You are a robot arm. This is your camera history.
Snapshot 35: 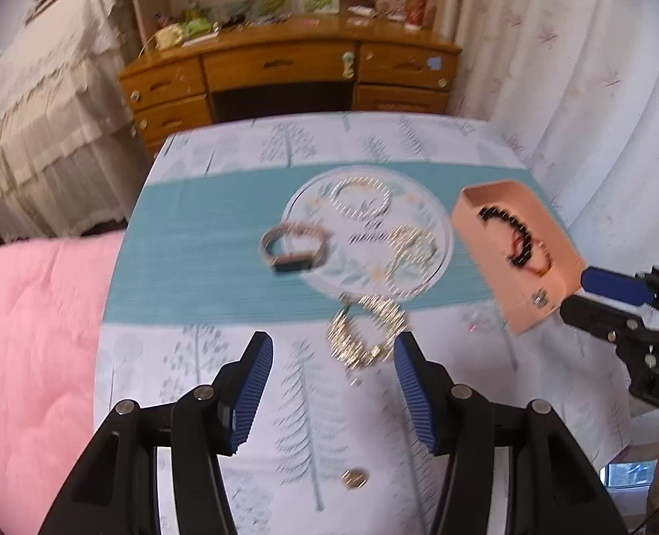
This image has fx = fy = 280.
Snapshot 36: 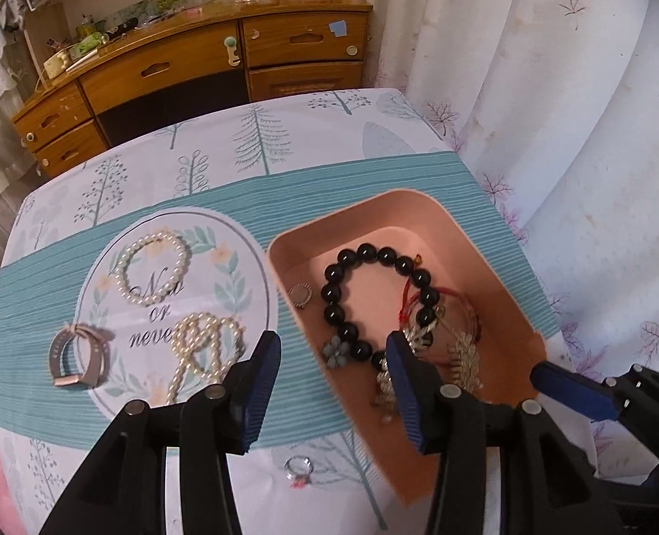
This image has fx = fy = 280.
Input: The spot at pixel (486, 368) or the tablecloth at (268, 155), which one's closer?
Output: The spot at pixel (486, 368) is nearer the lens.
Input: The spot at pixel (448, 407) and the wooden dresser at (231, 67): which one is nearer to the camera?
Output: The spot at pixel (448, 407) is closer to the camera.
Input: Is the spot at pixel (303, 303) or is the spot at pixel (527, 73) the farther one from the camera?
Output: I'd go with the spot at pixel (527, 73).
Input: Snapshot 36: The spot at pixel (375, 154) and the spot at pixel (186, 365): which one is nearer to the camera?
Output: That would be the spot at pixel (186, 365).
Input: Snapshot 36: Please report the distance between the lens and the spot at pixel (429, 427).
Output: I'd estimate 66mm.
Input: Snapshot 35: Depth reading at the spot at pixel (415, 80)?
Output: Close to 768mm.
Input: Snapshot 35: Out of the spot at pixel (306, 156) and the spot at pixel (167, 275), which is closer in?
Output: The spot at pixel (167, 275).
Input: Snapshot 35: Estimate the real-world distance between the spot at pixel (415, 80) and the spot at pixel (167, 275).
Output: Approximately 925mm.
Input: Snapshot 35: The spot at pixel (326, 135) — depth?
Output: Around 426mm.
